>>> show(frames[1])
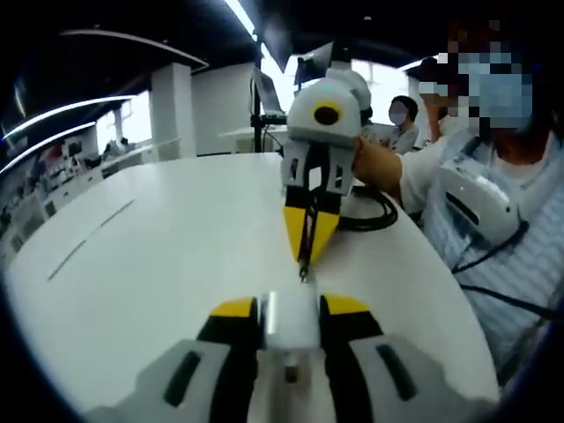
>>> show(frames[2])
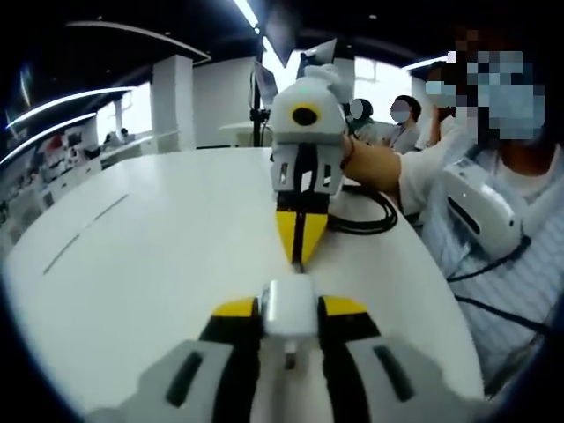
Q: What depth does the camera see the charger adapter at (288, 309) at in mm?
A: 94 mm
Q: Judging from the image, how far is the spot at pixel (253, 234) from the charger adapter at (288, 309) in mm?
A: 138 mm
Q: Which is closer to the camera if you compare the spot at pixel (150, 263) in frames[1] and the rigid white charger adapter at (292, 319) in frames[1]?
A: the rigid white charger adapter at (292, 319) in frames[1]
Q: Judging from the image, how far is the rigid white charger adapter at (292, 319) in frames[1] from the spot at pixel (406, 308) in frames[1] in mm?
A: 111 mm
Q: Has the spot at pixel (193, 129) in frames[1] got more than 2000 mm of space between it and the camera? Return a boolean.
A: true
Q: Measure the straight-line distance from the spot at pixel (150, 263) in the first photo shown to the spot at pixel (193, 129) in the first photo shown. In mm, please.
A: 4934 mm
